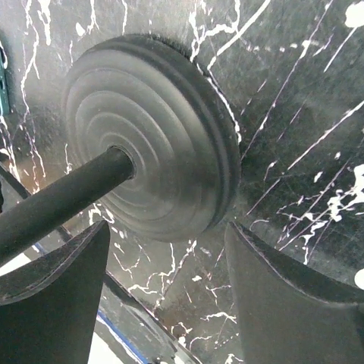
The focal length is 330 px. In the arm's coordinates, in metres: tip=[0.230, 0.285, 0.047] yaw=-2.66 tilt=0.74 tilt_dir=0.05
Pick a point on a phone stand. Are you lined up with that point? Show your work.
Phone stand: pixel (152, 136)
Going straight down, the gripper lands at: (194, 208)
Gap right in the picture ≈ -0.024 m
Gap up in the picture ≈ 0.033 m
Picture right, in the arm's axes = (cos(yaw), sin(yaw)) = (cos(-2.66), sin(-2.66)) = (-0.886, -0.463)
Picture up, in the arm's axes = (-sin(yaw), cos(yaw)) = (0.463, -0.886)
Move = gap right × picture right + gap up × picture up = -0.024 × (-0.886, -0.463) + 0.033 × (0.463, -0.886) = (0.037, -0.018) m
Goal = tip + move = (0.230, 0.285) + (0.037, -0.018) = (0.267, 0.267) m
Distance to move = √(0.037² + (-0.018)²) = 0.041 m
Lined up (within 0.02 m)? 0.041 ≥ 0.02, so no
